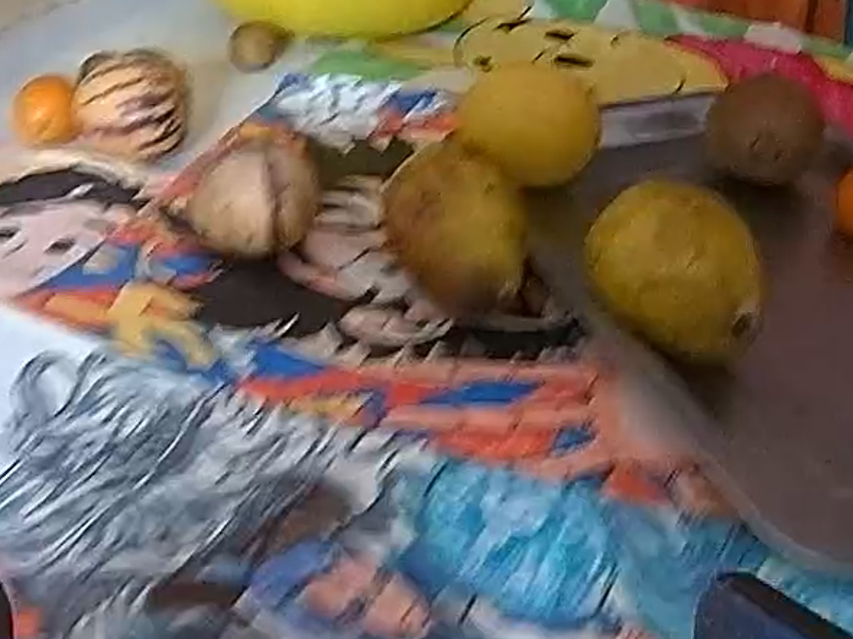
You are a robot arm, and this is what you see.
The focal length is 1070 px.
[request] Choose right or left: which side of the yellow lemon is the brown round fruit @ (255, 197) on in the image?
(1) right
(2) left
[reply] 2
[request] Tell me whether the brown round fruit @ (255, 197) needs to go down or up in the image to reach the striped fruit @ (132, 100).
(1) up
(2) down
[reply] 1
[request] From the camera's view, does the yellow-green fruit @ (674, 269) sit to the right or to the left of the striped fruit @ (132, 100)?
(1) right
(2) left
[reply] 1
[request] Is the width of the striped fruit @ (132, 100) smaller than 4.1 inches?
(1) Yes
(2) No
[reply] 1
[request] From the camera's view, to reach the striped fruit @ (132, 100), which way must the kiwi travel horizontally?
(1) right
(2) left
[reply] 2
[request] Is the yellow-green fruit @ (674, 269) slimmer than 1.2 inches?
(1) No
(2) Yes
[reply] 1
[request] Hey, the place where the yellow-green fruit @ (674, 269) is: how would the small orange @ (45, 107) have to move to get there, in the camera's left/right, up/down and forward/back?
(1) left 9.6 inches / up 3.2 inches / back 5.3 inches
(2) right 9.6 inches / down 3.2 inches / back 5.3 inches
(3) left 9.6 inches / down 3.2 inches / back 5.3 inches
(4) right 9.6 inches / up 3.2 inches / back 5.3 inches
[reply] 2
